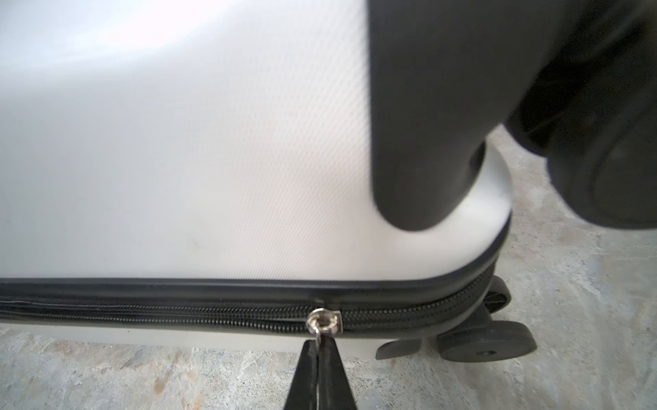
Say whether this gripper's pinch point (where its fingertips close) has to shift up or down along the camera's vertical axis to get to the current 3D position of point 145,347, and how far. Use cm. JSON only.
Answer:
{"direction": "down", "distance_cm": 6.5}

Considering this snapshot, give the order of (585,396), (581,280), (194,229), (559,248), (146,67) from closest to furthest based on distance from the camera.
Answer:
(146,67) → (194,229) → (585,396) → (581,280) → (559,248)

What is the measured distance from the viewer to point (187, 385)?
18.9cm

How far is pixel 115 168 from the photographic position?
2.49 inches

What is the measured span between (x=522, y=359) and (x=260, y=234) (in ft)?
0.732

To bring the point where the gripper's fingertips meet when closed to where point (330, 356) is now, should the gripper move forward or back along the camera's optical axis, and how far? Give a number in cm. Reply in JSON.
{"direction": "back", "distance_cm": 1.9}

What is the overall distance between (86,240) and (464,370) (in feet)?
0.780

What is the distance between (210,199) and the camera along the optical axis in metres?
0.064

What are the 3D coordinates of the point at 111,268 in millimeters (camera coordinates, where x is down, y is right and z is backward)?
(21, -85, -93)

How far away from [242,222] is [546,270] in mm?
281

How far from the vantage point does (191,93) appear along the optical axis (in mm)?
51

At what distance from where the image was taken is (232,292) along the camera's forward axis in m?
0.091

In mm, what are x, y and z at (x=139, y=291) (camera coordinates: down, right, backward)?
(31, -76, -97)

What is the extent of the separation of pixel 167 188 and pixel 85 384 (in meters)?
0.255

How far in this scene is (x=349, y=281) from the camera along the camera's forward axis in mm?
91

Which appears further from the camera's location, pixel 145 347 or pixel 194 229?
pixel 145 347

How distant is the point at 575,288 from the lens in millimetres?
203

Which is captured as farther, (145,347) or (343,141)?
(145,347)

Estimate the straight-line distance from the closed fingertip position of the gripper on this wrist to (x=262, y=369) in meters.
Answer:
0.127

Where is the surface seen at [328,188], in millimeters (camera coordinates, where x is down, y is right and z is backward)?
(-6, 2, -59)

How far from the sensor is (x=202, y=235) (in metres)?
0.074

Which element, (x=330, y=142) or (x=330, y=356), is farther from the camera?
(x=330, y=356)

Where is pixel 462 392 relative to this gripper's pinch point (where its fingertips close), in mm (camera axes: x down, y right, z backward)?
(70, 102, -71)

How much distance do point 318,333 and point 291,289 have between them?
1.9 cm

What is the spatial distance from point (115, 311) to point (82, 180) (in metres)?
0.066

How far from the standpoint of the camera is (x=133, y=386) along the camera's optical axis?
193 millimetres

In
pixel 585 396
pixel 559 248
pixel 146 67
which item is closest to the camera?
pixel 146 67
